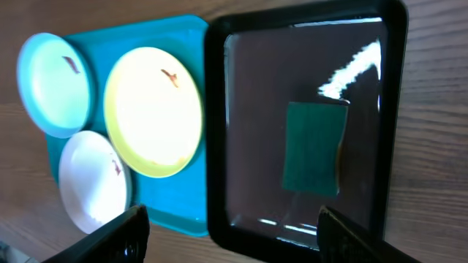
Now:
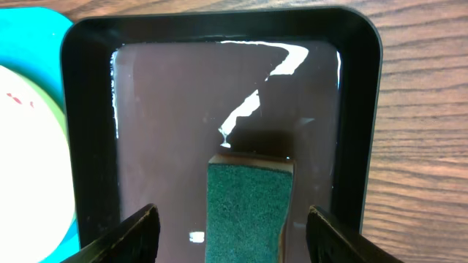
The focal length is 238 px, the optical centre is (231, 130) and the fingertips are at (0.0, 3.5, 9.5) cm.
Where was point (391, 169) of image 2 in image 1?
[430, 110]
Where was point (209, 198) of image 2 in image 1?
[288, 126]
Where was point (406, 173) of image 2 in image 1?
[444, 113]
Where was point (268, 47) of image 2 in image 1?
[333, 26]
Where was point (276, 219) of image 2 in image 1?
[334, 140]
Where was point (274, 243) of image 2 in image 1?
[332, 157]
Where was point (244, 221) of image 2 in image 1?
[311, 142]
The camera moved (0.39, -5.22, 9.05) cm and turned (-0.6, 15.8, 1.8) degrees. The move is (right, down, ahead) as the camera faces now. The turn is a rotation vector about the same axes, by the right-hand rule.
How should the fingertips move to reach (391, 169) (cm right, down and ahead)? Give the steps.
Same point in image 1: (430, 110)
Lens distortion: small
Corrected for the turn = (430, 110) rotated by (0.6, -15.8, -1.8) degrees = (337, 107)
Shift in y = 107 - 169 = -62 px
Pixels from centre = 107 - 130 = -23 px
Depth = (focal length * move down - pixels from centre * move ahead) / shift = (238 * (-5.22) - (-23) * 9.05) / (-62) = (-1242.36 - (-208.15)) / (-62) = -1034.21 / (-62) = 16.7 cm
Right of the camera: about 11.4 cm
Down from the camera: about 2.8 cm
Offset = (right, down, depth) - fingertips = (11.4, 2.8, 16.7) - (0.0, 3.5, 9.5) = (11.4, -0.7, 7.2) cm
Would the fingertips close on that exact spot? no
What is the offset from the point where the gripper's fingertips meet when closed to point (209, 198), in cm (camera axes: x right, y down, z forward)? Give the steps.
Same point in image 1: (288, 126)
Lens distortion: small
Corrected for the turn = (288, 126) rotated by (0.6, -15.8, -1.8) degrees = (221, 123)
Shift in y = 123 - 198 = -75 px
Pixels from centre = 123 - 130 = -7 px
Depth = (focal length * move down - pixels from centre * move ahead) / shift = (238 * (-5.22) - (-7) * 9.05) / (-75) = (-1242.36 - (-63.35)) / (-75) = -1179.01 / (-75) = 15.7 cm
Right of the camera = (x - centre x) * depth / focal length = (209 - 231) * 15.7 / 238 = -1.5 cm
Down from the camera = (y - centre y) * depth / focal length = (198 - 130) * 15.7 / 238 = 4.5 cm
Offset = (right, down, depth) - fingertips = (-1.5, 4.5, 15.7) - (0.0, 3.5, 9.5) = (-1.5, 1.0, 6.2) cm
Would the fingertips close on that exact spot? no
